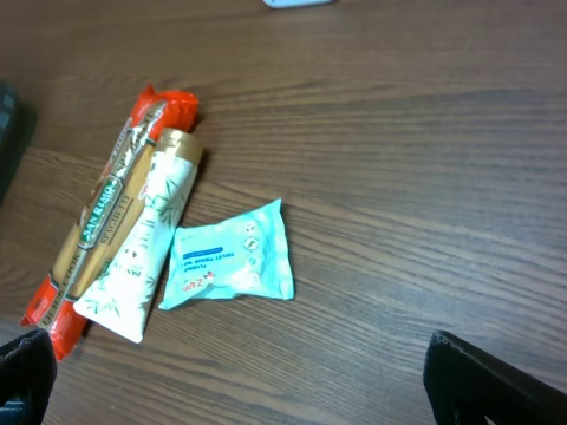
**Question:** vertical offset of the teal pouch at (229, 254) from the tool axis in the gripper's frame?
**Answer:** Down 4.1 in.

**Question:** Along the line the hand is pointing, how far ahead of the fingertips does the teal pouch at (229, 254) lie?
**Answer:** Around 8.6 in.

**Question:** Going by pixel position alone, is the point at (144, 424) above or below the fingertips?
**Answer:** Below.

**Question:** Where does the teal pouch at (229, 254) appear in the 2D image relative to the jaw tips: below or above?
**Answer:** Above.

